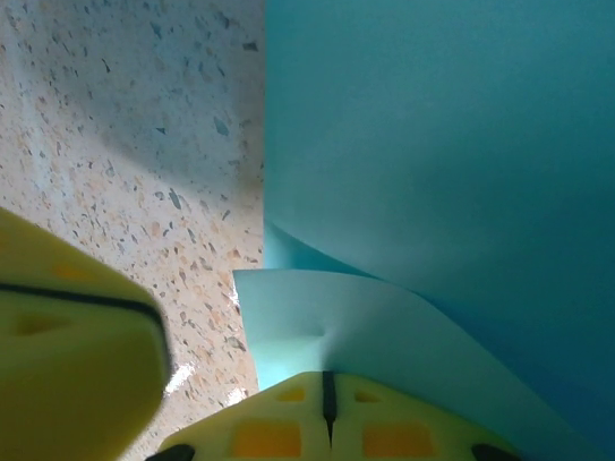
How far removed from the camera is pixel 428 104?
0.190ft

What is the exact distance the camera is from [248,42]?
75 millimetres

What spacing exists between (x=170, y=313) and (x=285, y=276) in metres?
0.054

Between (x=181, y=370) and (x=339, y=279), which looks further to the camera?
(x=181, y=370)

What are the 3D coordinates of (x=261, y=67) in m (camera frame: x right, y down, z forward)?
(-0.008, -0.028, 0.076)

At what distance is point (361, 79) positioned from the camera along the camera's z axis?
63 mm

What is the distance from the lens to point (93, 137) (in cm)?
11.9

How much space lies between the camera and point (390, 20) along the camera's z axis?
0.189ft

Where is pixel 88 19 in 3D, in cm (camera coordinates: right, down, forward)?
(-5.0, -4.8, 10.2)

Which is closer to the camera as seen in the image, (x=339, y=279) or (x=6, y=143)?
(x=339, y=279)

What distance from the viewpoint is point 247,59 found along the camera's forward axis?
3.02 inches

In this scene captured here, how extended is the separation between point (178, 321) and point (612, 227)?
0.109 metres

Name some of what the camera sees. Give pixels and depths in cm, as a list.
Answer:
- paper (335, 318): 8.4 cm

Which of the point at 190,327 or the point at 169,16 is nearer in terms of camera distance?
the point at 169,16

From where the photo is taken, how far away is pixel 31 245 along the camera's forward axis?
0.064 meters

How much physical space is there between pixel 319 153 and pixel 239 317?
51mm

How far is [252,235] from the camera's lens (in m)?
0.093

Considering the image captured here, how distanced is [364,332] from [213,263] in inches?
1.67
